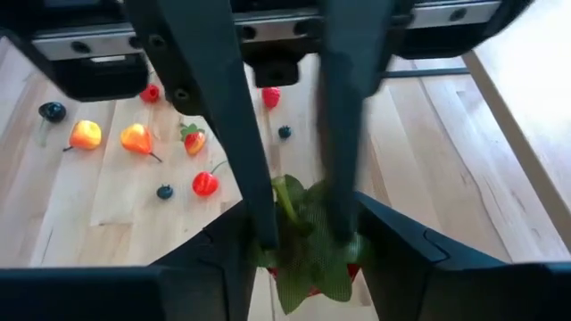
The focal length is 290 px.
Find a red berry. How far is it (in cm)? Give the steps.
Location: (205, 183)
Edge pixels: (196, 193), (213, 175)
Size in pixels = sqrt((213 - 196)^2 + (193 - 175)^2) = 25 px
Physical size: about 2.5 cm
Distance from the camera = focal length * physical size / size in pixels = 290 * 2.5 / 25 = 29.0 cm
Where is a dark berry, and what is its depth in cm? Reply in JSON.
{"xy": [165, 190], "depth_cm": 29.5}
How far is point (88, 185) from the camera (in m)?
0.31
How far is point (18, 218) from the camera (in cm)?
28.8
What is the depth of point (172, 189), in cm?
30.4
